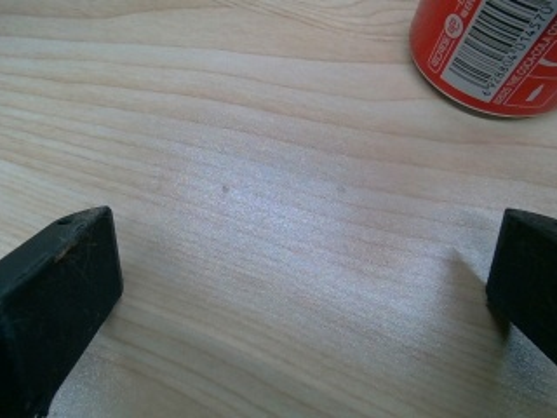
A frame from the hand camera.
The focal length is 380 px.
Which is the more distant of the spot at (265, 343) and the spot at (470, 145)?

The spot at (470, 145)

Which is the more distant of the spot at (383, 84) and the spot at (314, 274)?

The spot at (383, 84)

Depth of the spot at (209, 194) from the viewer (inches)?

About 4.2 inches

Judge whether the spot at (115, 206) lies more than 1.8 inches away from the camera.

Yes

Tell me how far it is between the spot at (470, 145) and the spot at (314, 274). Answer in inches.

About 2.5 inches

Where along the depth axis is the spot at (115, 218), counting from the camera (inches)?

About 4.1 inches

